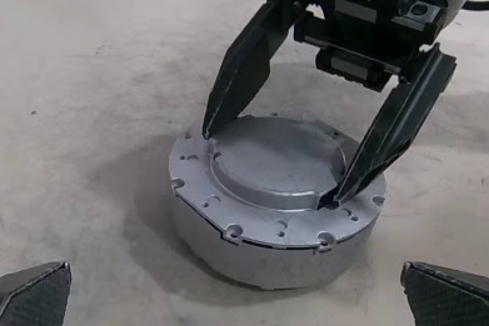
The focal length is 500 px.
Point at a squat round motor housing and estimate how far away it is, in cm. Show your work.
Position in the image: (250, 184)
Edge pixels: (173, 202), (382, 202)
Size in pixels = 382 − 173 = 209 px
Actual size ≈ 8.6 cm
Depth = focal length × actual size / size in pixels = 500 × 8.6 / 209 = 20.6 cm
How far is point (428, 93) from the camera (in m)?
0.188
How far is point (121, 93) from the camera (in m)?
0.307
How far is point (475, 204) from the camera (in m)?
0.250
